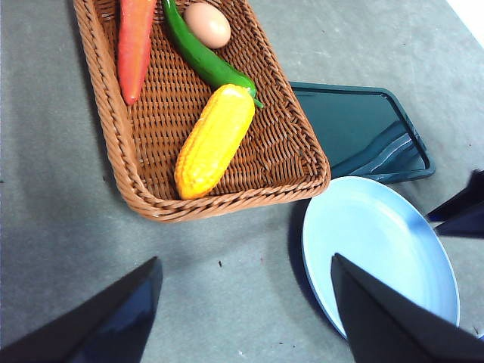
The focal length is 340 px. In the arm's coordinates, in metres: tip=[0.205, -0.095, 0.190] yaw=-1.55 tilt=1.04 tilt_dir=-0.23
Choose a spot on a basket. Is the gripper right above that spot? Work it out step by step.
Basket: at (151, 200)
Where the gripper would land: (158, 353)
Offset right in the image: about -0.031 m
Offset up in the image: about 0.082 m
Image right, in the arm's axes = (cos(yaw), sin(yaw)) = (cos(-1.55), sin(-1.55)) = (0.021, -1.000)
Image up, in the arm's axes = (-sin(yaw), cos(yaw)) = (1.000, 0.021)
Move = offset right * image right + offset up * image up = -0.031 * (0.021, -1.000) + 0.082 * (1.000, 0.021) = (0.081, 0.033) m
Target = tip + move = (0.205, -0.095) + (0.081, 0.033) = (0.286, -0.062) m
Distance to move = sqrt(0.081^2 + 0.033^2) = 0.087 m
Lined up (within 0.02 m)? 0.087 >= 0.02, so no
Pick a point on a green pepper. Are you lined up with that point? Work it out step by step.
Green pepper: at (198, 55)
Where the gripper would land: (158, 353)
Offset right in the image: about -0.010 m (measured parallel to the ground, though from here the point appears right of the landing spot)
Offset up in the image: about 0.288 m
Image right, in the arm's axes = (cos(yaw), sin(yaw)) = (cos(-1.55), sin(-1.55)) = (0.021, -1.000)
Image up, in the arm's axes = (-sin(yaw), cos(yaw)) = (1.000, 0.021)
Move = offset right * image right + offset up * image up = -0.010 * (0.021, -1.000) + 0.288 * (1.000, 0.021) = (0.288, 0.016) m
Target = tip + move = (0.205, -0.095) + (0.288, 0.016) = (0.493, -0.079) m
Distance to move = sqrt(0.288^2 + 0.016^2) = 0.288 m
Lined up (within 0.02 m)? 0.288 >= 0.02, so no
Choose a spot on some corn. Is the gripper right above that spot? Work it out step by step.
Corn: at (213, 141)
Where the gripper would land: (158, 353)
Offset right in the image: about 0.012 m
Offset up in the image: about 0.160 m
Image right, in the arm's axes = (cos(yaw), sin(yaw)) = (cos(-1.55), sin(-1.55)) = (0.021, -1.000)
Image up, in the arm's axes = (-sin(yaw), cos(yaw)) = (1.000, 0.021)
Move = offset right * image right + offset up * image up = 0.012 * (0.021, -1.000) + 0.160 * (1.000, 0.021) = (0.160, -0.009) m
Target = tip + move = (0.205, -0.095) + (0.160, -0.009) = (0.365, -0.104) m
Distance to move = sqrt(0.160^2 + (-0.009)^2) = 0.160 m
Lined up (within 0.02 m)? 0.160 >= 0.02, so no
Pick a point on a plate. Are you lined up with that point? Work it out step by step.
Plate: at (379, 249)
Where the gripper would land: (158, 353)
Offset right in the image: about 0.237 m
Offset up in the image: about 0.124 m
Image right, in the arm's axes = (cos(yaw), sin(yaw)) = (cos(-1.55), sin(-1.55)) = (0.021, -1.000)
Image up, in the arm's axes = (-sin(yaw), cos(yaw)) = (1.000, 0.021)
Move = offset right * image right + offset up * image up = 0.237 * (0.021, -1.000) + 0.124 * (1.000, 0.021) = (0.129, -0.234) m
Target = tip + move = (0.205, -0.095) + (0.129, -0.234) = (0.334, -0.329) m
Distance to move = sqrt(0.129^2 + (-0.234)^2) = 0.267 m
Lined up (within 0.02 m)? 0.267 >= 0.02, so no
